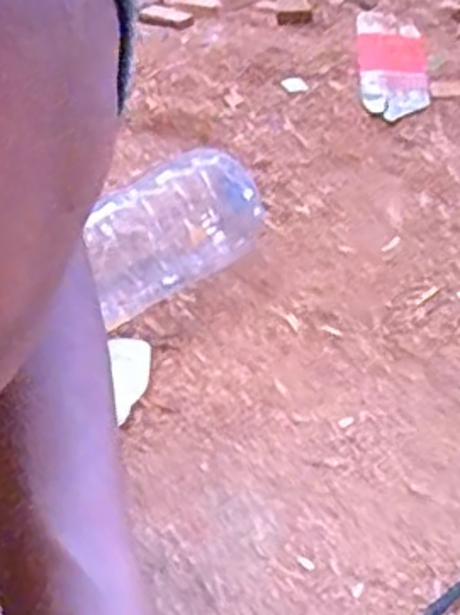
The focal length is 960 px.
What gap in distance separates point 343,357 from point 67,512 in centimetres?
38.1

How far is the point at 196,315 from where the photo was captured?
719 mm

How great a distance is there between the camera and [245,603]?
1.813 feet

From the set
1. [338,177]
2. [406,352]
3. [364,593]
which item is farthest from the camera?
[338,177]

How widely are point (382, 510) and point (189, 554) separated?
123 millimetres

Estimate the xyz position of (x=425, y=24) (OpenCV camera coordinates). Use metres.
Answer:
(0.219, -0.317, 1.075)

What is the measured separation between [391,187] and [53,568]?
1.972ft

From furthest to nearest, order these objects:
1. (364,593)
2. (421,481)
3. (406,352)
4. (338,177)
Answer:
(338,177), (406,352), (421,481), (364,593)

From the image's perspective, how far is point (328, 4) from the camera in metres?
1.097

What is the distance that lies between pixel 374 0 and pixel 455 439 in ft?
2.093

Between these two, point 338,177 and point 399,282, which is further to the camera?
point 338,177

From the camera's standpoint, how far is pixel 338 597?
21.92 inches

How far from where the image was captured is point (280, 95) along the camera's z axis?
3.164 ft

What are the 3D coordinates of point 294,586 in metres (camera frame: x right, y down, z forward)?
(0.038, 0.162, 0.562)

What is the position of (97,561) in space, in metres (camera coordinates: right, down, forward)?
(-0.047, 0.091, 0.345)

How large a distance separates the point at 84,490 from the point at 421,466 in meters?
0.320

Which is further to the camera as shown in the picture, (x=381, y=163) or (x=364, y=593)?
(x=381, y=163)

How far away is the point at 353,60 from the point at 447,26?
0.142 m

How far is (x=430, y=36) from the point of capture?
41.29 inches

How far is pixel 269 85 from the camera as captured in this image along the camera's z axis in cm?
98.1

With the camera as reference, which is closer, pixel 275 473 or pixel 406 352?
pixel 275 473

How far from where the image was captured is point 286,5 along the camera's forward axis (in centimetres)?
109.4

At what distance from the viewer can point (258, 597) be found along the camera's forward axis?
55.5cm
